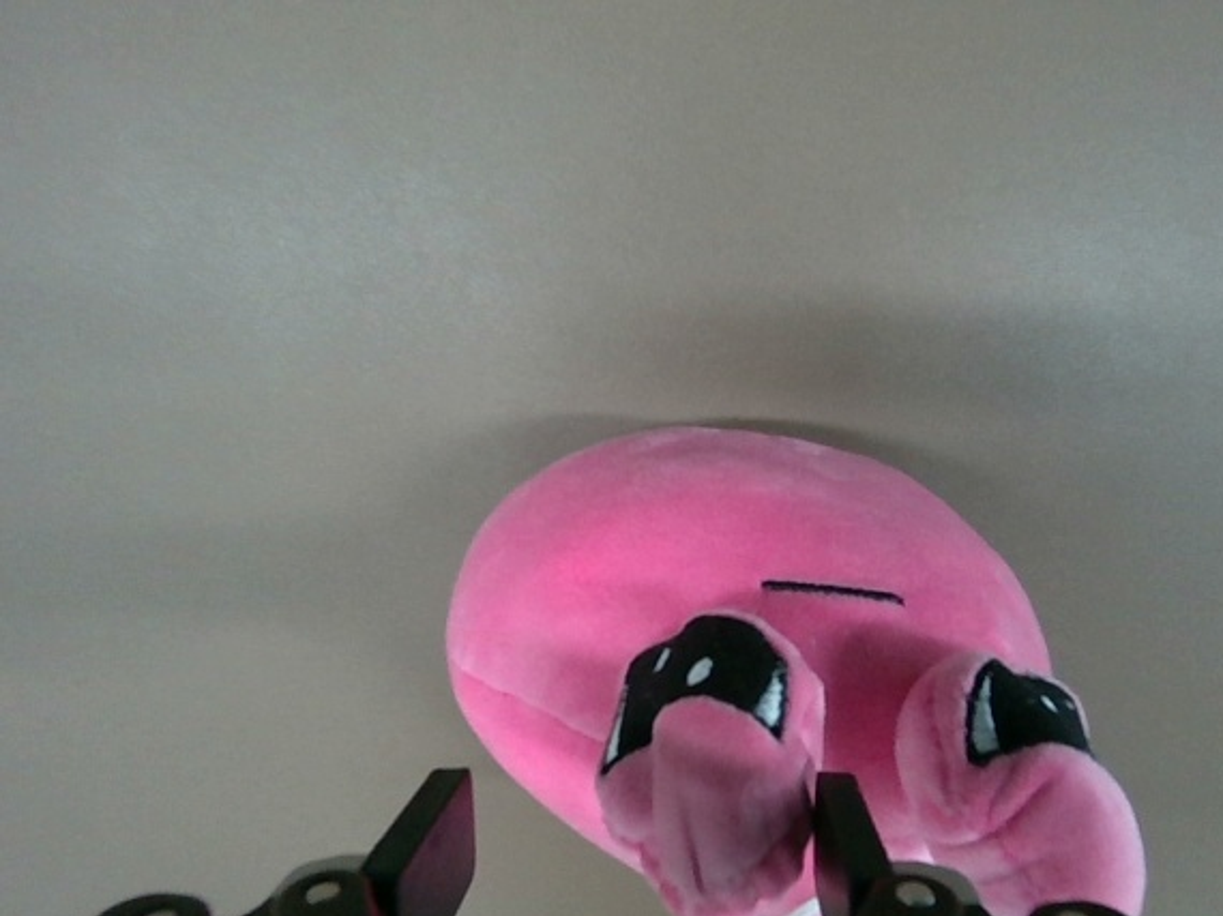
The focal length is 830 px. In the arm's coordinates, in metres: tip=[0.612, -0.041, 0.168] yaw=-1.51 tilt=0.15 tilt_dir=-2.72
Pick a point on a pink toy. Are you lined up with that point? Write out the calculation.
Pink toy: pixel (702, 616)
Going straight down, the gripper lands at: (641, 838)
Gap right in the image ~ 0.014 m
Gap up in the image ~ 0.039 m
Image right, in the arm's axes = (cos(yaw), sin(yaw)) = (cos(-1.51), sin(-1.51)) = (0.061, -0.998)
Image up, in the arm's axes = (-sin(yaw), cos(yaw)) = (0.998, 0.061)
Move = gap right * image right + gap up * image up = 0.014 * (0.061, -0.998) + 0.039 * (0.998, 0.061) = (0.040, -0.012) m
New position = tip + move = (0.612, -0.041) + (0.040, -0.012) = (0.652, -0.053) m
Length of the move = sqrt(0.040**2 + (-0.012)**2) = 0.042 m
Lined up (within 0.02 m)? 0.042 >= 0.02, so no
